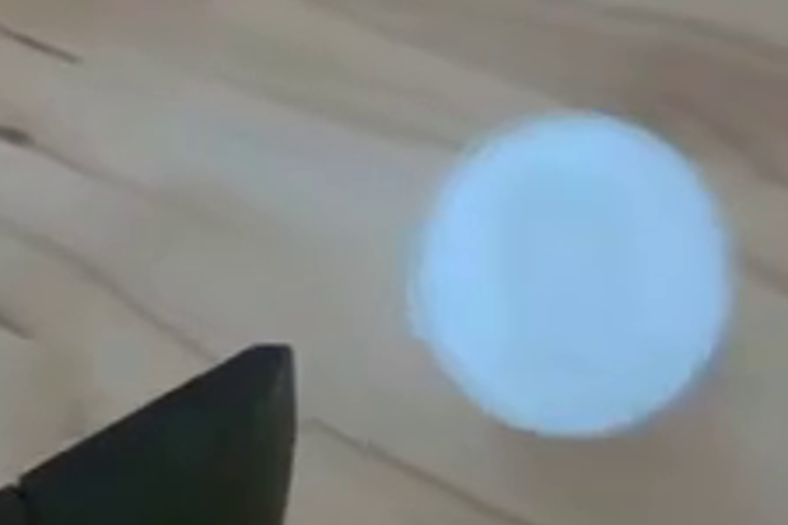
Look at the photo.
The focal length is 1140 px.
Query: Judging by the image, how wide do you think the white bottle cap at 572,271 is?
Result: 4.6 cm.
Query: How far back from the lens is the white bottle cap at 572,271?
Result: 16.1 cm.
